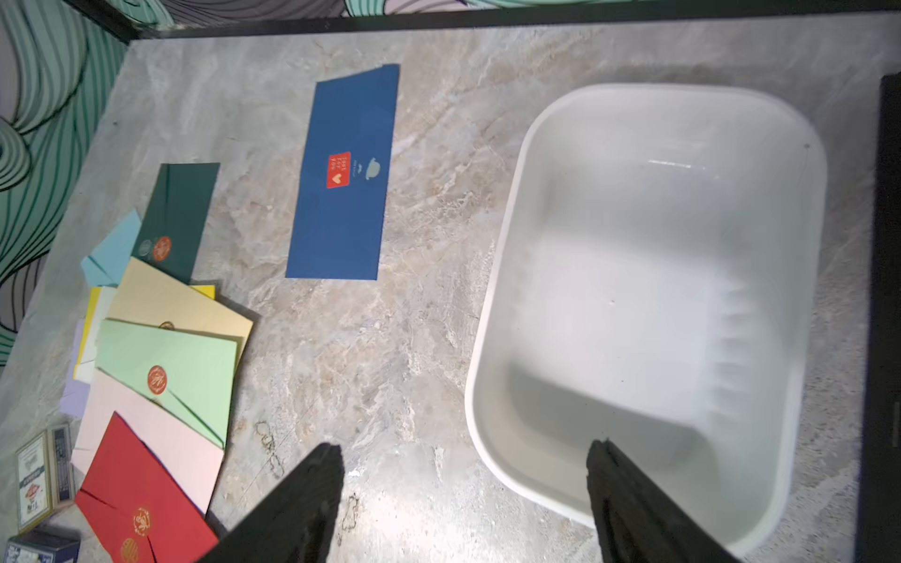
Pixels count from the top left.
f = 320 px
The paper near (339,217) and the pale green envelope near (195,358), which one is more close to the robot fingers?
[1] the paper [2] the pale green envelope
1
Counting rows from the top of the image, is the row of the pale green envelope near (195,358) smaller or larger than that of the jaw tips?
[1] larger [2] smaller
2
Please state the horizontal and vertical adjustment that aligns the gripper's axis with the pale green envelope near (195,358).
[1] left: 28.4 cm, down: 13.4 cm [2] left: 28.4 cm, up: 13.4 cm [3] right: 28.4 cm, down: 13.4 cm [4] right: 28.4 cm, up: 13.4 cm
1
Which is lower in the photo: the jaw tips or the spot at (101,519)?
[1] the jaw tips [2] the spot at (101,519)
2
